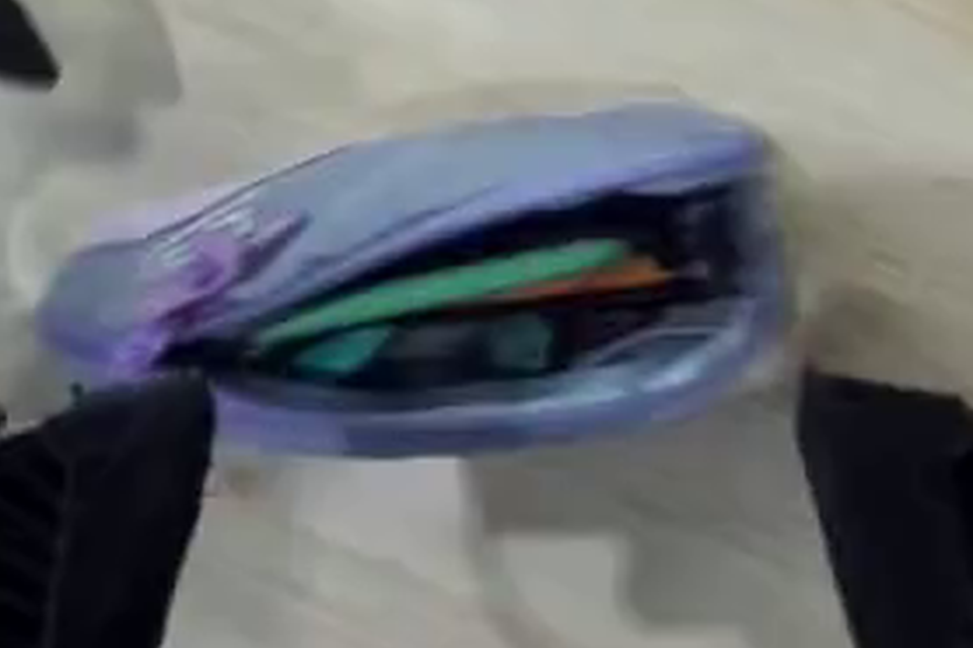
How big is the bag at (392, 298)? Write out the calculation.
Physical size ≈ 20.6 cm
Edges: (49, 346), (777, 245)
Size in pixels = √((777 - 49)² + (346 - 245)²) = 735 px
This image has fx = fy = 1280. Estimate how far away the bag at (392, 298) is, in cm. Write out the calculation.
Depth = focal length × physical size / size in pixels = 1280 × 20.6 / 735 = 35.9 cm
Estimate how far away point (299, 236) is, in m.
0.341
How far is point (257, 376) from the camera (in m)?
0.351
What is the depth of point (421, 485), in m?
0.421
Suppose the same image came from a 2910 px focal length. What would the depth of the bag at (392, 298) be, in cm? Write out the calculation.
Depth = focal length × physical size / size in pixels = 2910 × 20.6 / 735 = 81.6 cm
